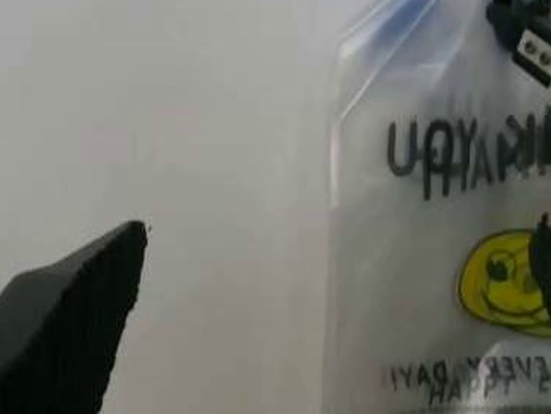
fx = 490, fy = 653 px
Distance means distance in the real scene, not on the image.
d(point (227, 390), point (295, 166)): 15.2 cm
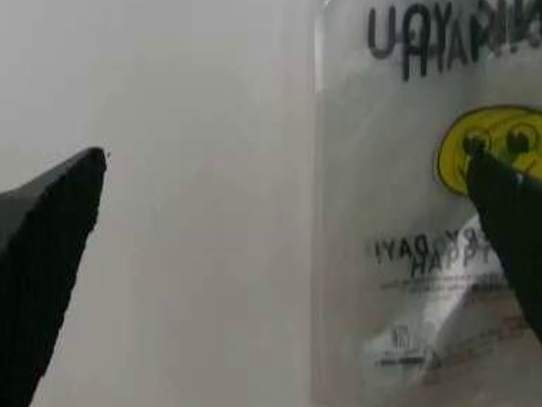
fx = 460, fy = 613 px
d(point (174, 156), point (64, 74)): 10.2 cm
